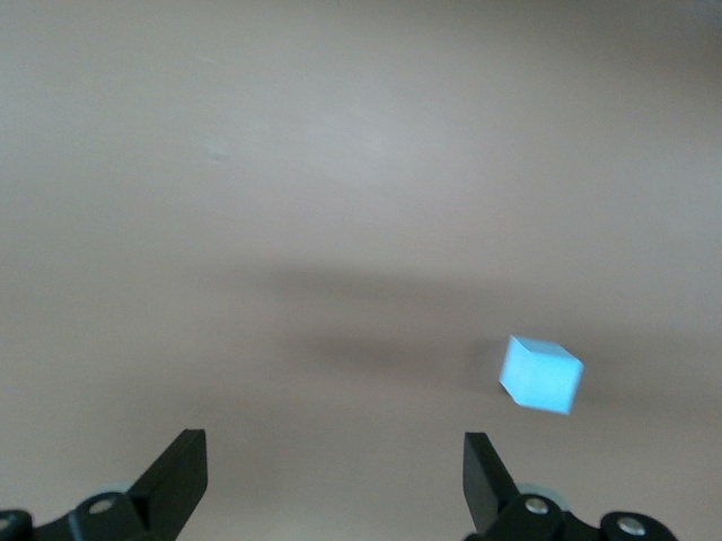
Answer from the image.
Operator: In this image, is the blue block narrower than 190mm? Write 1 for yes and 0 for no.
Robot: 1
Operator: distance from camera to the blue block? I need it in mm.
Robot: About 472mm
